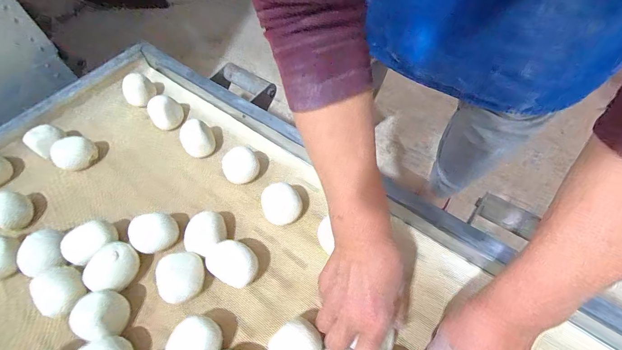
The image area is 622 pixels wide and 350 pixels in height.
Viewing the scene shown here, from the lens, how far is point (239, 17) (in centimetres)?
114.6

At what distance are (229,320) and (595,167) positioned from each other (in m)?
0.361

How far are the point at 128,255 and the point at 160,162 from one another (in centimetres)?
17.3

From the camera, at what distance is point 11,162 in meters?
0.455

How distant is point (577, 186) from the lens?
0.661ft

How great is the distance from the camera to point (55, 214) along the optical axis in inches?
17.04

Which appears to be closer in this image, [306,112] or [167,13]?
[306,112]

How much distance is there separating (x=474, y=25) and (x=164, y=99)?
462mm

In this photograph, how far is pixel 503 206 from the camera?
1.168 feet

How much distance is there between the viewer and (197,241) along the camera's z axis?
37.1 centimetres

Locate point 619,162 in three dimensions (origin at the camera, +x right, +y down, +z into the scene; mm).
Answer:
(182, -7, 178)

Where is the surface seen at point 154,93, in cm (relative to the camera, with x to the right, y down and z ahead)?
(-28.1, -14.7, 53.9)

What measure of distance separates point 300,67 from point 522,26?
0.271 metres

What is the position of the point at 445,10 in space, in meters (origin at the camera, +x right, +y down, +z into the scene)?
(0.173, -0.212, 0.388)

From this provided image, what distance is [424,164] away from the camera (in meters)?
0.802

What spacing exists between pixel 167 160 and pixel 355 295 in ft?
1.251

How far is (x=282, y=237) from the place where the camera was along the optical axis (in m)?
0.407

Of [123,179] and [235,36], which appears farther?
[235,36]

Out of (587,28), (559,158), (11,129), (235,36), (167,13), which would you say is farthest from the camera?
(235,36)

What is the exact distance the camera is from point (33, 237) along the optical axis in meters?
0.381

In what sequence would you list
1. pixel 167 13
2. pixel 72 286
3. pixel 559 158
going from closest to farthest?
pixel 72 286, pixel 559 158, pixel 167 13

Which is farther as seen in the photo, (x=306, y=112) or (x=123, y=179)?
(x=123, y=179)

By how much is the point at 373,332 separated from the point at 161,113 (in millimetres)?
445
